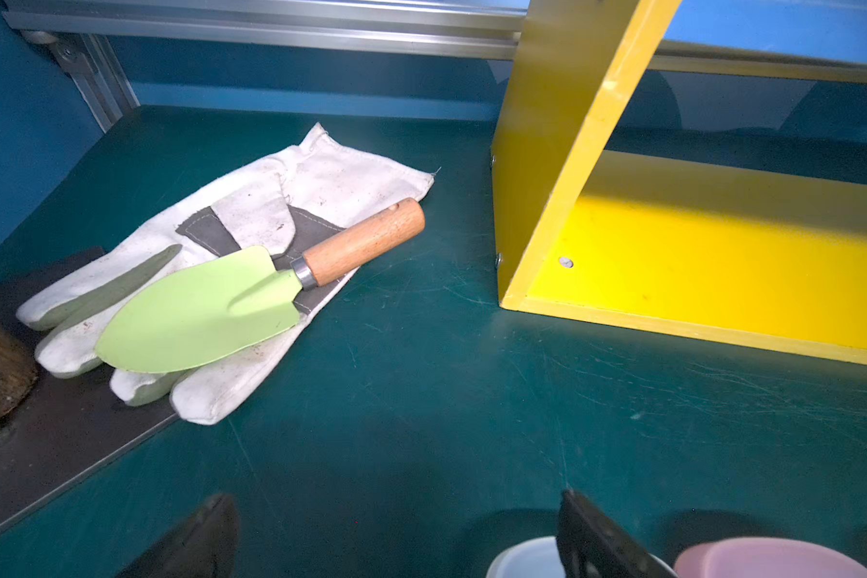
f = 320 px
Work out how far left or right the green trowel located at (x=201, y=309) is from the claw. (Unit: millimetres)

111 mm to the left.

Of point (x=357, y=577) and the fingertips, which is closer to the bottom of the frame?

Point (x=357, y=577) is closer to the bottom edge than the fingertips.

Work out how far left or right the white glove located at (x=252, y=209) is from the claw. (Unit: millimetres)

104 mm to the left.

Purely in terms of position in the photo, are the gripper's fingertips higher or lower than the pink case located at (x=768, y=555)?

The gripper's fingertips are higher in the photo.

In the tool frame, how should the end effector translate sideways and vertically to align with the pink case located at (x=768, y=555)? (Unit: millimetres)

Shift 151 mm to the right and 53 mm down.

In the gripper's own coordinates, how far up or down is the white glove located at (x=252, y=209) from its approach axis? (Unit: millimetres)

It's 45 mm up.

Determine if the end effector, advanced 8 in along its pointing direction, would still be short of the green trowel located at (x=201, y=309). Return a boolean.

false

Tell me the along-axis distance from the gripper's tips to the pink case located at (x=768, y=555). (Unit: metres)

That'd be 0.014 m.

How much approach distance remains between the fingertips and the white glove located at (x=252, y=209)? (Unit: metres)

0.176 m more.

